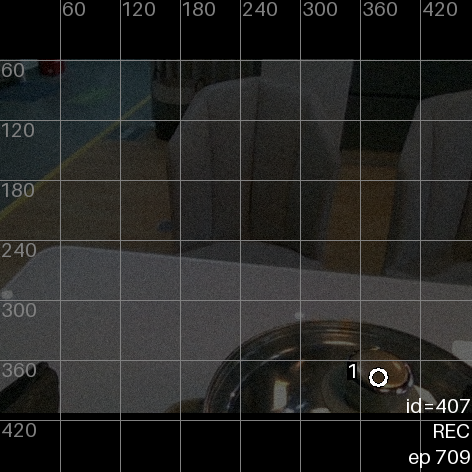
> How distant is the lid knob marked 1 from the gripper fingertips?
24.5 cm
